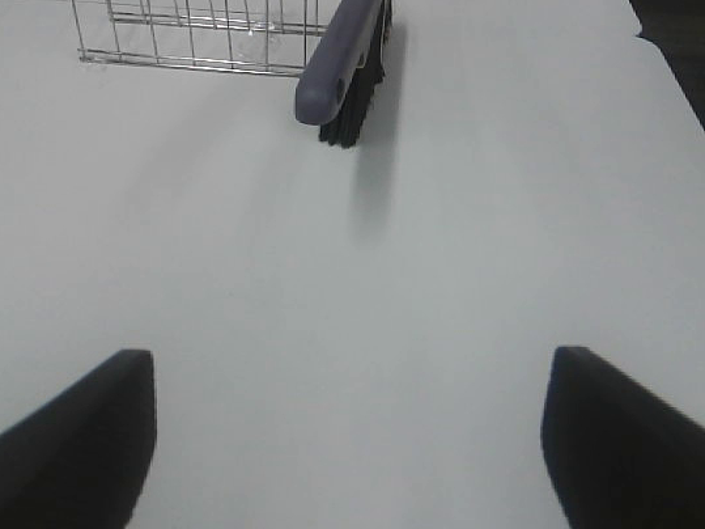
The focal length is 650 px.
Depth estimate for the point at (x=88, y=26), please. Use centimeters.
67.3 centimeters
Which is the far one, the point at (x=266, y=301) or the point at (x=20, y=180)?
The point at (x=20, y=180)
Out of the point at (x=389, y=372) and the point at (x=425, y=153), which one is the farther away?
The point at (x=425, y=153)
At what distance from the camera does the point at (x=5, y=30) appear in centimeters?
65.9 centimeters
Checking: how far is the point at (x=266, y=301) from the point at (x=20, y=180) in centimeters?
23.5 centimeters
